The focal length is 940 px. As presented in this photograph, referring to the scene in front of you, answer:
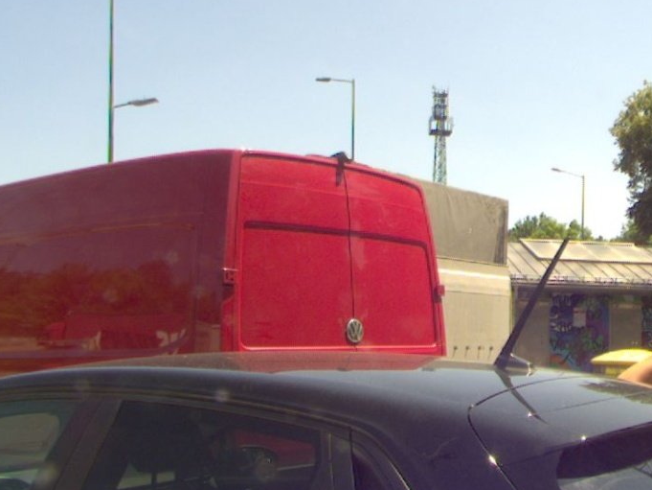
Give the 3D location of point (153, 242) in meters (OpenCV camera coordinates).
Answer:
(-0.93, 0.00, 5.58)

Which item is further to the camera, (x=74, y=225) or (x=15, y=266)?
(x=15, y=266)

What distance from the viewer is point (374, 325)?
18.8 feet

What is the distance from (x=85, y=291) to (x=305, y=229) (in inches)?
56.0

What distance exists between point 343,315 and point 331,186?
723mm

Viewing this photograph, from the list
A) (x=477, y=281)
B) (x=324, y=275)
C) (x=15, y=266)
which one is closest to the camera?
(x=324, y=275)

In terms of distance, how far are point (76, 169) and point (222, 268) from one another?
169 cm

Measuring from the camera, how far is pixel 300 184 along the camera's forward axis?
5473mm

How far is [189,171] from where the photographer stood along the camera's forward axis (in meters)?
5.46

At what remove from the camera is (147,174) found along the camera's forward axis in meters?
5.74

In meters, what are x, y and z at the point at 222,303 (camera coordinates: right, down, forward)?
(-0.52, 0.30, 5.08)

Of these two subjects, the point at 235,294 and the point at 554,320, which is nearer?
the point at 235,294

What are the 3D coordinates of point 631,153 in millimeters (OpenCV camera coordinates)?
(20817, -6131, 62583)

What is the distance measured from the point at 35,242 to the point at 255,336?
201cm

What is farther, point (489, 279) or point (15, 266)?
point (489, 279)

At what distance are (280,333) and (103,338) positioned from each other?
3.71 ft

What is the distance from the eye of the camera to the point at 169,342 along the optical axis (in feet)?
17.4

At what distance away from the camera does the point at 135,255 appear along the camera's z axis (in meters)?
5.68

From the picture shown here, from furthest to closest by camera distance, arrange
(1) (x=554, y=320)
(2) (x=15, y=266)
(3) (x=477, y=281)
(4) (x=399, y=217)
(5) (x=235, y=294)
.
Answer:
(1) (x=554, y=320)
(3) (x=477, y=281)
(2) (x=15, y=266)
(4) (x=399, y=217)
(5) (x=235, y=294)

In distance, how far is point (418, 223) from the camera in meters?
6.14

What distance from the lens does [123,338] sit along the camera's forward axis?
5662 mm

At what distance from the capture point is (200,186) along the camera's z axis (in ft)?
17.6

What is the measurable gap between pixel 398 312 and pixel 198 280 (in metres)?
1.32
